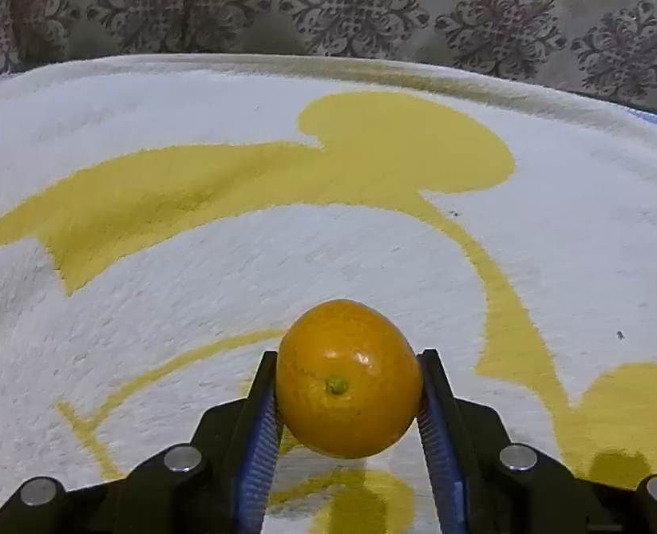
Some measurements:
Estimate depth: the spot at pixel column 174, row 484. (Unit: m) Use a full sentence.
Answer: Looking through the camera, the spot at pixel column 174, row 484 is about 0.074 m away.
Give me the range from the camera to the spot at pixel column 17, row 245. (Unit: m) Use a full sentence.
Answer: In this image, the depth of the spot at pixel column 17, row 245 is roughly 0.212 m.
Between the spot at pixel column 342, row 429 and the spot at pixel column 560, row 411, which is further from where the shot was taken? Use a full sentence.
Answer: For the spot at pixel column 560, row 411 versus the spot at pixel column 342, row 429, the deeper object is the spot at pixel column 560, row 411.
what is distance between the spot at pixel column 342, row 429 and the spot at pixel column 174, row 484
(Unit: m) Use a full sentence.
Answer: distance from the spot at pixel column 342, row 429 to the spot at pixel column 174, row 484 is roughly 0.035 m
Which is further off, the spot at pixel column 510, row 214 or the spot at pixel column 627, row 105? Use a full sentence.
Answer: Depth comparison of the spot at pixel column 510, row 214 and the spot at pixel column 627, row 105: the farther is the spot at pixel column 627, row 105.
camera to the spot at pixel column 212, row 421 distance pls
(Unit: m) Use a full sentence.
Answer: The spot at pixel column 212, row 421 appears at a camera distance of 0.095 m.
